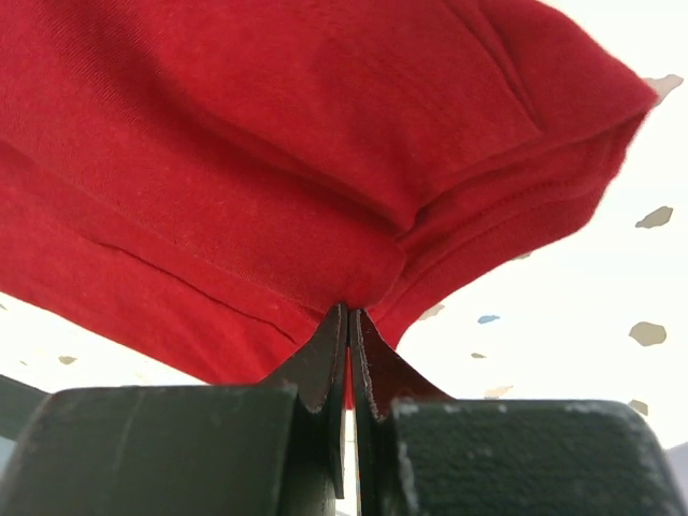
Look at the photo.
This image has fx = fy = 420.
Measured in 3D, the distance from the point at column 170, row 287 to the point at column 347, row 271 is 11.7 cm.
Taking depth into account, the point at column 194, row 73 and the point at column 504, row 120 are 9.7 cm apart.
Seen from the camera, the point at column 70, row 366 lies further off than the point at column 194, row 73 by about 17.2 cm.
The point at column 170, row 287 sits 21.6 cm from the camera.
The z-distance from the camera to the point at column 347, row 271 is 14.5 cm.
